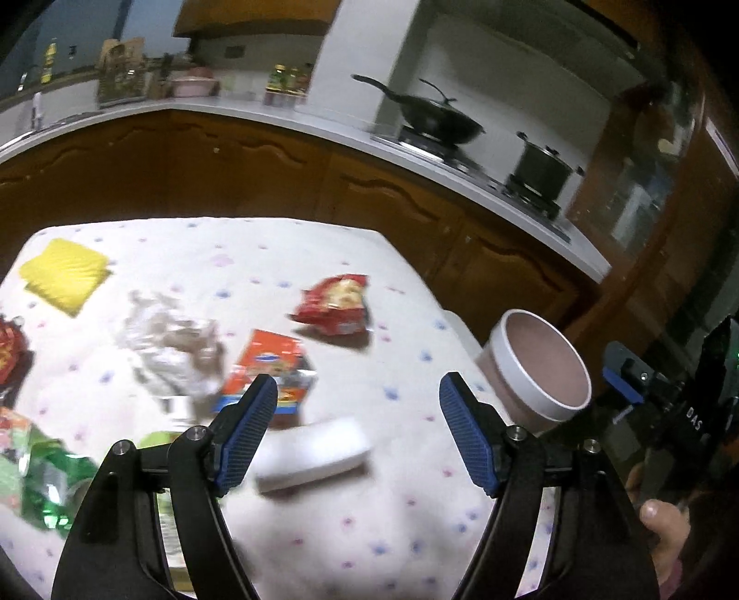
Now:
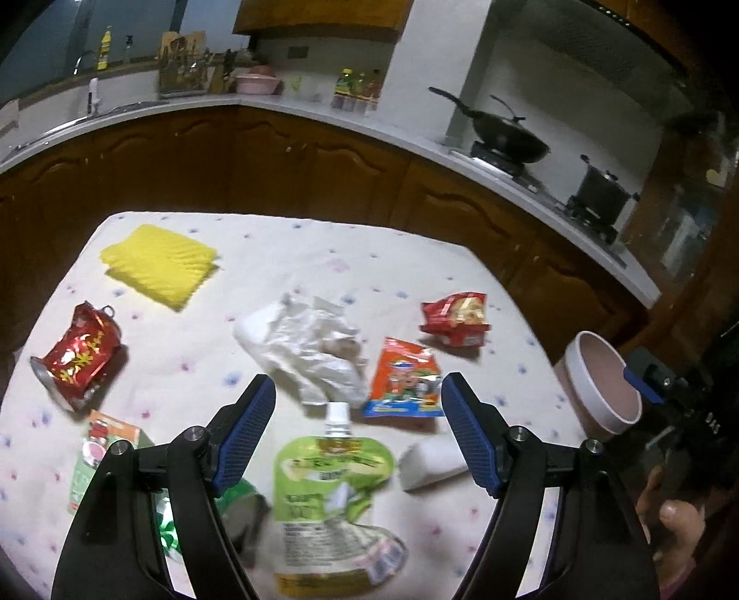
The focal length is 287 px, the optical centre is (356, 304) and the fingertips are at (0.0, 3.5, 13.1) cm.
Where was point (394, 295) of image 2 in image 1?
[275, 285]
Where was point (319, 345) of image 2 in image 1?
[161, 339]
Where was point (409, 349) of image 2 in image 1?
[276, 341]
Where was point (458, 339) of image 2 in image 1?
[332, 327]
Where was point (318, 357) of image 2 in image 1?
[152, 350]
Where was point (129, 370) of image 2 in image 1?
[34, 372]
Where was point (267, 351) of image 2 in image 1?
[126, 348]
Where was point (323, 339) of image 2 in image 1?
[165, 333]
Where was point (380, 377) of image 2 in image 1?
[239, 371]
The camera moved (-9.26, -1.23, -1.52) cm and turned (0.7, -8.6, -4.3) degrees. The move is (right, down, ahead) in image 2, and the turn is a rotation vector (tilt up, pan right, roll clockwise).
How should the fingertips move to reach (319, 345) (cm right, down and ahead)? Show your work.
Match in image 1: (161, 339)
Lens distortion: too large to triangulate
Depth ≈ 20.3 cm
Right of the camera = (x − centre x) × depth / focal length = (319 − 356) × 20.3 / 287 = -2.6 cm
Down from the camera = (y − centre y) × depth / focal length = (345 − 304) × 20.3 / 287 = 2.9 cm
From the fingertips = (right, down, depth) − fingertips = (-2.6, 2.9, 20.3) − (0.0, 3.5, 13.1) = (-2.6, -0.6, 7.2) cm
Would the fingertips close on that exact spot? no
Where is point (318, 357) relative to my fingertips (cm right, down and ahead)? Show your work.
Match in image 1: (152, 350)
Lens distortion: too large to triangulate
Depth ≈ 19.8 cm
Right of the camera = (x − centre x) × depth / focal length = (318 − 356) × 19.8 / 287 = -2.6 cm
Down from the camera = (y − centre y) × depth / focal length = (357 − 304) × 19.8 / 287 = 3.7 cm
From the fingertips = (right, down, depth) − fingertips = (-2.6, 3.7, 19.8) − (0.0, 3.5, 13.1) = (-2.6, 0.2, 6.7) cm
Would the fingertips close on that exact spot? no
